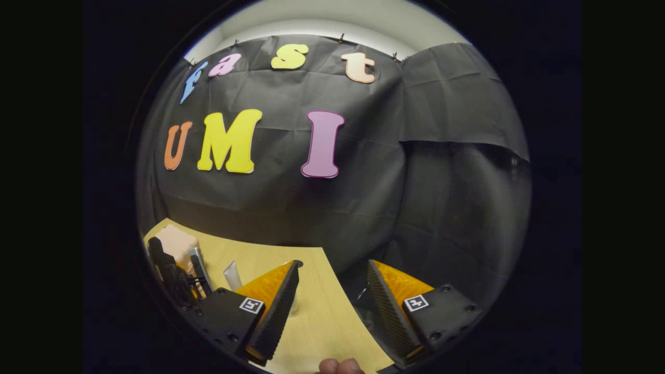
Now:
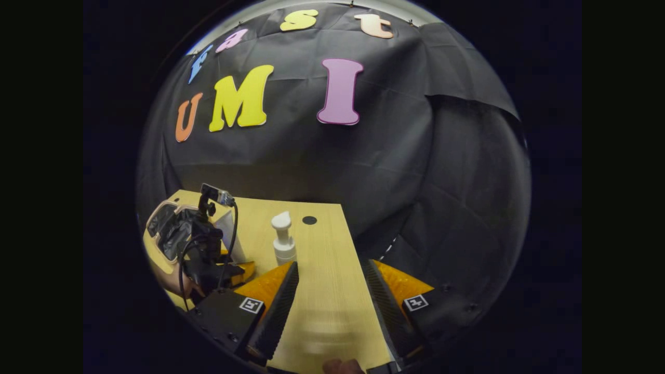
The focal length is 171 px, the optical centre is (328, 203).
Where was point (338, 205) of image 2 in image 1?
[320, 248]
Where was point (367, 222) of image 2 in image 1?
[347, 262]
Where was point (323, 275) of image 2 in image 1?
[317, 313]
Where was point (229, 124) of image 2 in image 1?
[218, 167]
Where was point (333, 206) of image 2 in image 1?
[316, 249]
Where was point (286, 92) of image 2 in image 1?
[272, 142]
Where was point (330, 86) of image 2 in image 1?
[313, 140]
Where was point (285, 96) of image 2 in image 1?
[272, 147]
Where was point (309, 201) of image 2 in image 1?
[293, 245]
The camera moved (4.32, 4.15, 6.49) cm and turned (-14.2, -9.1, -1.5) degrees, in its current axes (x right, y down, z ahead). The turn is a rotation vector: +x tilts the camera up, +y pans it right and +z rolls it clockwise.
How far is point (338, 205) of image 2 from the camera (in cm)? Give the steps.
In image 1: (320, 248)
Lens distortion: too large to triangulate
Depth: about 80.3 cm
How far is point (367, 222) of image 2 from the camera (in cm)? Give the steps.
In image 1: (347, 262)
Lens distortion: too large to triangulate
Depth: about 89.4 cm
